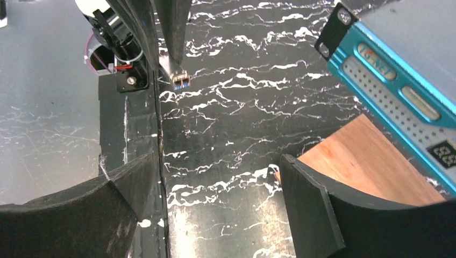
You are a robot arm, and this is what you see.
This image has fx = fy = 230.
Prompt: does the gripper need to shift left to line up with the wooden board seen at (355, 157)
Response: No.

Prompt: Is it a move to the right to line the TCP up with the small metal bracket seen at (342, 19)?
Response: Yes.

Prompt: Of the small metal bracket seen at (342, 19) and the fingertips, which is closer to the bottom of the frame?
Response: The fingertips are closer to the bottom edge than the small metal bracket seen at (342, 19).

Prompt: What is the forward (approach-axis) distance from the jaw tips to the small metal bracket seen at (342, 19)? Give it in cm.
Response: The axial distance from the jaws to the small metal bracket seen at (342, 19) is 7.9 cm.

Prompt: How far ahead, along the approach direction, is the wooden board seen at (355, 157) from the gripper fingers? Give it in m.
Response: Looking down the gripper's axis, the fingertips are behind the wooden board seen at (355, 157) by 0.155 m.

